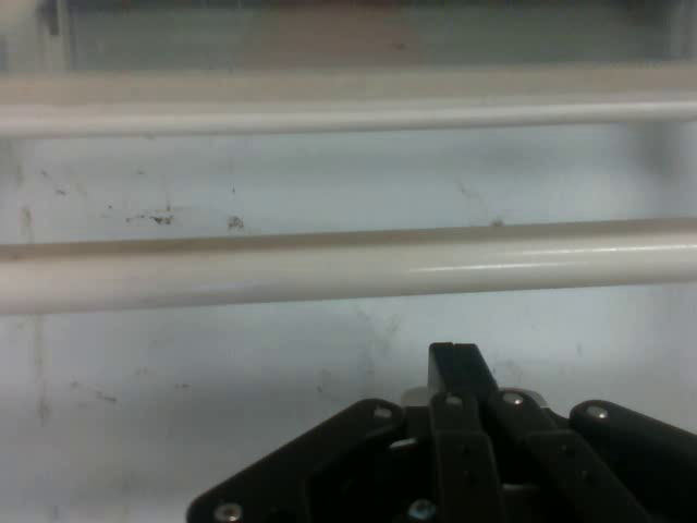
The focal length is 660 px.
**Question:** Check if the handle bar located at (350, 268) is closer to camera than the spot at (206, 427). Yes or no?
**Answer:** yes

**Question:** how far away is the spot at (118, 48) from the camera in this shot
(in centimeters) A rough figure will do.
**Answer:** 39 cm

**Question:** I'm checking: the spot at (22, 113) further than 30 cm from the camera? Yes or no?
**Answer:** no

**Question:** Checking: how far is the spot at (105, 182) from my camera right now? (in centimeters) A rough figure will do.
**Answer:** 34 cm

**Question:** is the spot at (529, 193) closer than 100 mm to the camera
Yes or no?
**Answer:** no

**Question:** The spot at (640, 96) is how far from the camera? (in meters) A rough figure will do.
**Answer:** 0.17 m

